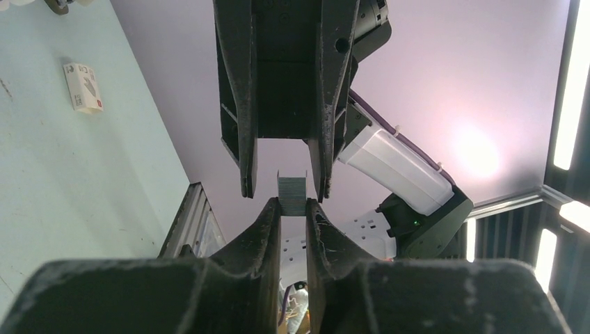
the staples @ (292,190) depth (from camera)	0.140 metres
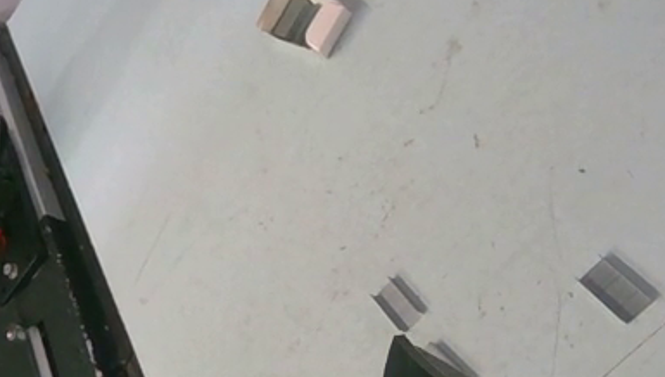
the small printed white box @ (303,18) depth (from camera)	0.468 metres
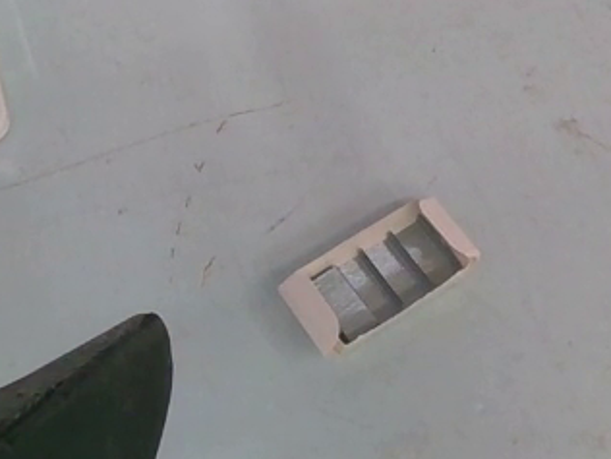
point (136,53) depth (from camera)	0.344 metres
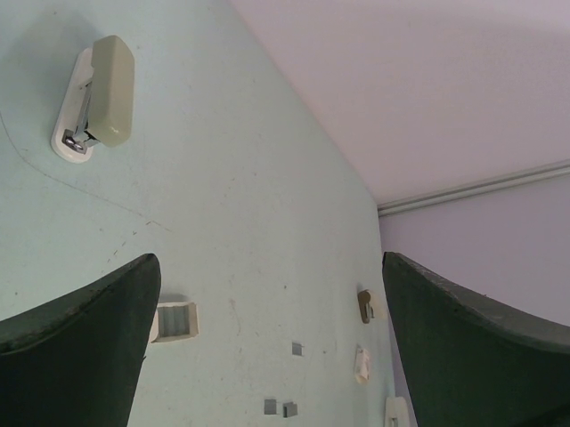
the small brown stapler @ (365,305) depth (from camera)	0.769 metres
